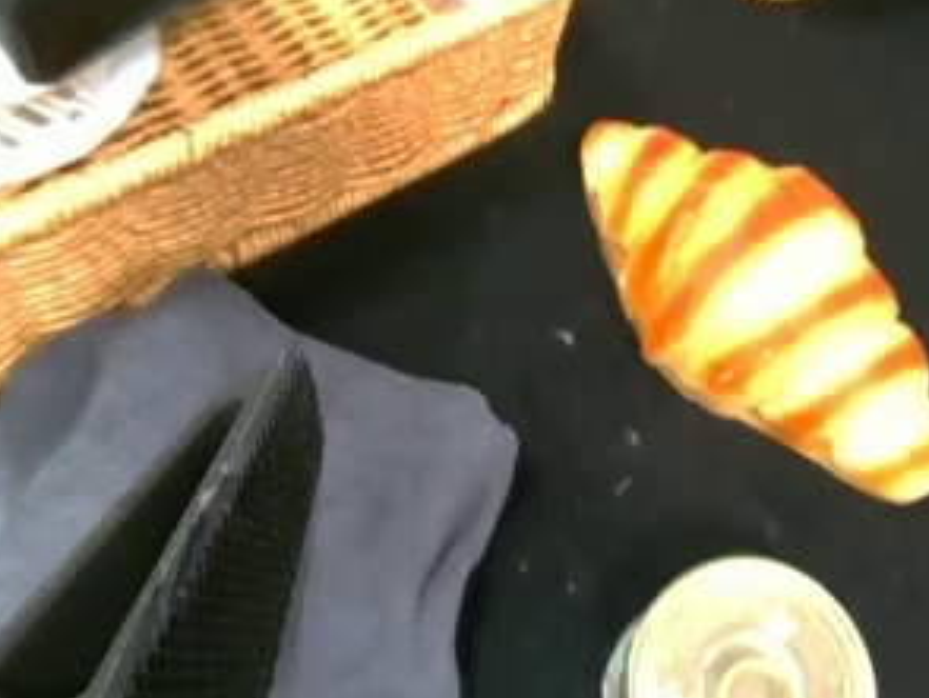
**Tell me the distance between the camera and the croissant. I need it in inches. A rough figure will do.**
12 inches

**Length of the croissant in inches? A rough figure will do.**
5 inches

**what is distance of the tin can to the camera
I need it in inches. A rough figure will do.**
10 inches

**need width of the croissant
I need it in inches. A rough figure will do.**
3 inches

